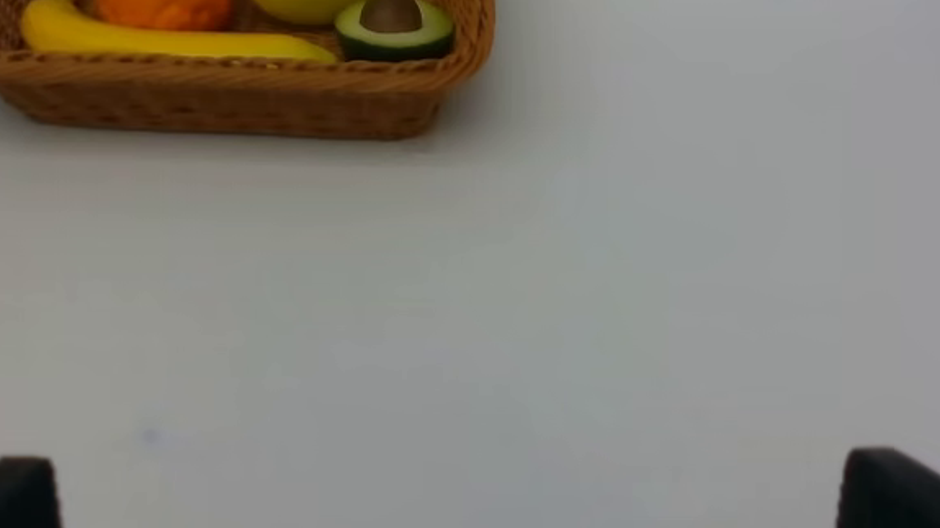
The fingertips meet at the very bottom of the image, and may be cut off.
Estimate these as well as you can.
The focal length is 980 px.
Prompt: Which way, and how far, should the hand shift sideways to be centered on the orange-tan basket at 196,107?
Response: Left: 122 mm.

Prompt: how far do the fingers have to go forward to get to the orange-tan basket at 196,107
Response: 415 mm.

